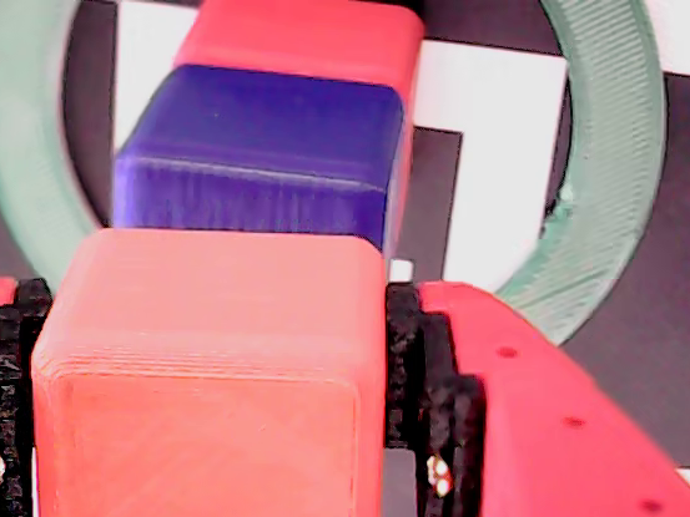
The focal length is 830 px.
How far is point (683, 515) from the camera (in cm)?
7.9
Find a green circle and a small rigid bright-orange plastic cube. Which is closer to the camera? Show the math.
Green circle: pixel (595, 227), depth ≈ 20.1 cm
Small rigid bright-orange plastic cube: pixel (207, 364), depth ≈ 10.0 cm
Compare the depths: 10.0 < 20.1
Closer to the camera: small rigid bright-orange plastic cube
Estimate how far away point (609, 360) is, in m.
0.213
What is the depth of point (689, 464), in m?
0.221
